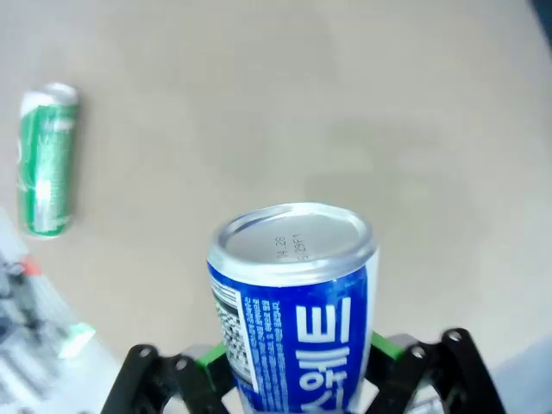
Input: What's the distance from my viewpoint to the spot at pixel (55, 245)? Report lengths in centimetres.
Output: Approximately 28.0 cm.
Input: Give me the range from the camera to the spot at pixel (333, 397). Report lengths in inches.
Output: Approximately 3.5 in.
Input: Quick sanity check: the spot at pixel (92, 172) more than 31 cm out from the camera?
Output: No.
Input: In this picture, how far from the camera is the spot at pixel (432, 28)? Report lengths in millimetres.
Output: Approximately 163 mm.
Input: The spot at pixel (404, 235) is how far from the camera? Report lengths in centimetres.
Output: Approximately 22.5 cm.
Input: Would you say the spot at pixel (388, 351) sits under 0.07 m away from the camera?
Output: No.
